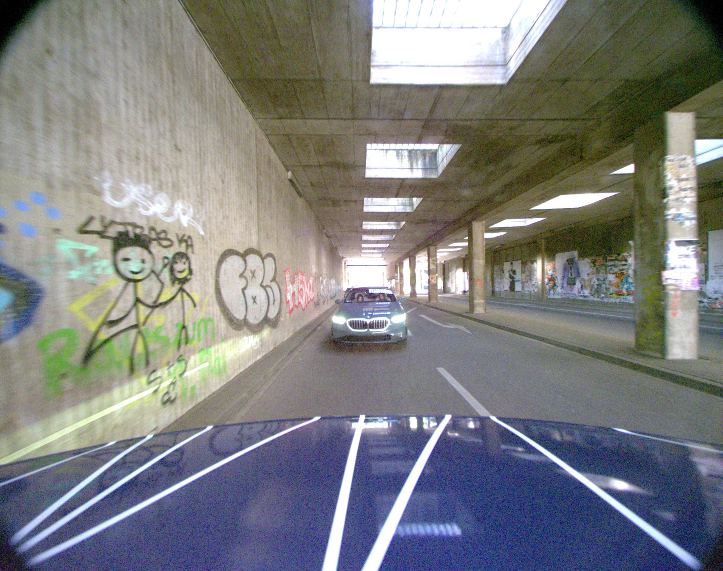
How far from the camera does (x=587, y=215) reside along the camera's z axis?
13.0 meters

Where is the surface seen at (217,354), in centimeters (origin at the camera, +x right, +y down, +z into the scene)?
(-213, 96, 371)

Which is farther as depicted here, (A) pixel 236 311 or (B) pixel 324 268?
(B) pixel 324 268

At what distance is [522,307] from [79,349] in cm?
1849

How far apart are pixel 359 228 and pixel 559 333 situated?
10501 millimetres

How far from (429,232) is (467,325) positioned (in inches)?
315

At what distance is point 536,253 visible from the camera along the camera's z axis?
19.3m

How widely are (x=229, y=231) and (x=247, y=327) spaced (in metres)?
1.72

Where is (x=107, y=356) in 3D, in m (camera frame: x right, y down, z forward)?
(-2.13, 0.57, 2.12)

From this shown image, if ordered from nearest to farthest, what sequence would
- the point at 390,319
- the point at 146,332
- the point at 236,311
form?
1. the point at 146,332
2. the point at 236,311
3. the point at 390,319

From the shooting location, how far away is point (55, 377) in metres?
1.75

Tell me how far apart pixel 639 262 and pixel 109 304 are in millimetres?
7440

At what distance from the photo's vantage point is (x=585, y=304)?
1518 centimetres

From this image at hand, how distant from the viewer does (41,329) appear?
1.69 metres

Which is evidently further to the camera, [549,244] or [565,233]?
[549,244]

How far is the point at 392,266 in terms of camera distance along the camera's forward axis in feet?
127

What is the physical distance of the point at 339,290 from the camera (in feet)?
80.7

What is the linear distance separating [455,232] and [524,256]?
1117 cm

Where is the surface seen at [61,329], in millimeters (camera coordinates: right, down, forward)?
(-2145, 289, 1806)

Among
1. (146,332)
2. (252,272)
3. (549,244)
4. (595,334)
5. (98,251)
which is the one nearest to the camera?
(98,251)

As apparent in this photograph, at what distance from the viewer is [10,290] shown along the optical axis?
1538 mm

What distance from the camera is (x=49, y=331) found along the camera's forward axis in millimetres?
1732

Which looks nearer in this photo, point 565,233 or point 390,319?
point 390,319
